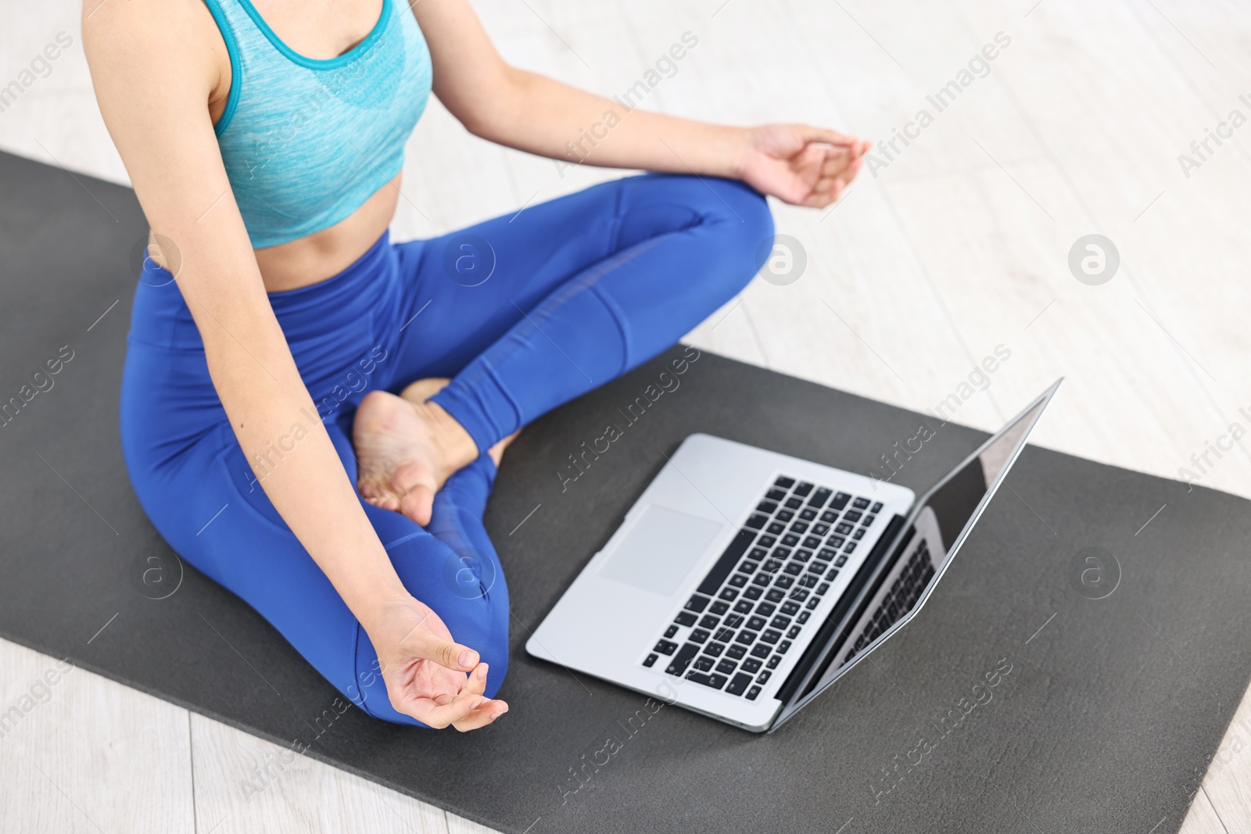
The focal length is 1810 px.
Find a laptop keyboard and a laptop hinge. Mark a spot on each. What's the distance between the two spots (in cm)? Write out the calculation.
Laptop keyboard: pixel (763, 588), depth ≈ 142.0 cm
Laptop hinge: pixel (837, 618), depth ≈ 139.1 cm
Difference in the image plane ≈ 5.8 cm
Depth difference = 142.0 − 139.1 = 2.9 cm
Distance = √(difference in the image plane² + depth difference²) = √(5.8² + 2.9²) = 6.5 cm
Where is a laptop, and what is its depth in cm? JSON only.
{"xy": [766, 575], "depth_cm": 143.0}
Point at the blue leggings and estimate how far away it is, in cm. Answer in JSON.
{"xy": [402, 334], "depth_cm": 155.8}
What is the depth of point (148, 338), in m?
1.443
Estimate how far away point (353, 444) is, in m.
1.489
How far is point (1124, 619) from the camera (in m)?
1.421
